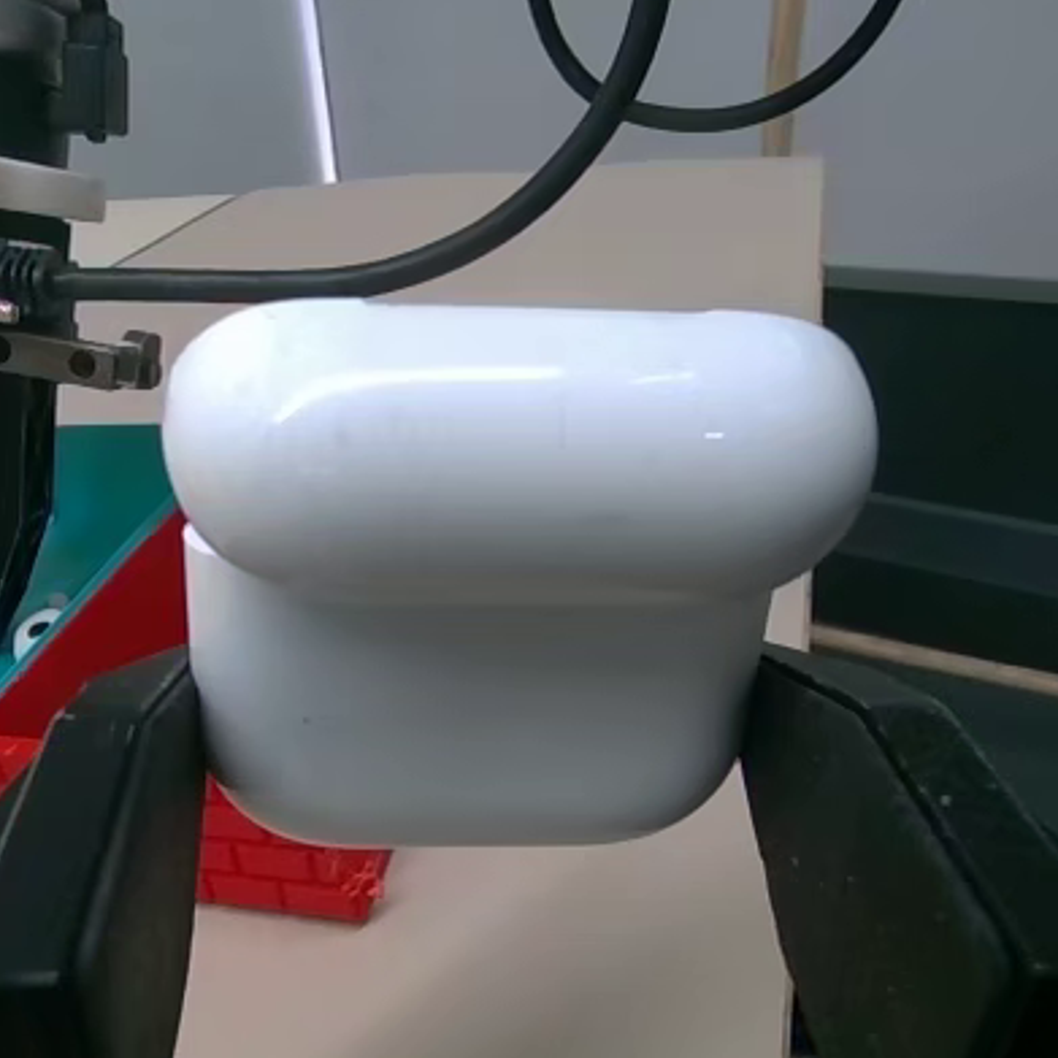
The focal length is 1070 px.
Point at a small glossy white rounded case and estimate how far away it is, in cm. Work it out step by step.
Position in the image: (496, 539)
Endpoints: (188, 572), (802, 572)
Size in pixels = 802 - 188 = 614 px
Real size ≈ 4.5 cm
Depth = focal length · real size / size in pixels = 1070 · 4.5 / 614 = 7.8 cm
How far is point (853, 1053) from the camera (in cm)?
7.3
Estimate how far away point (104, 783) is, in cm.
7.4
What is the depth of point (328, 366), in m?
0.07
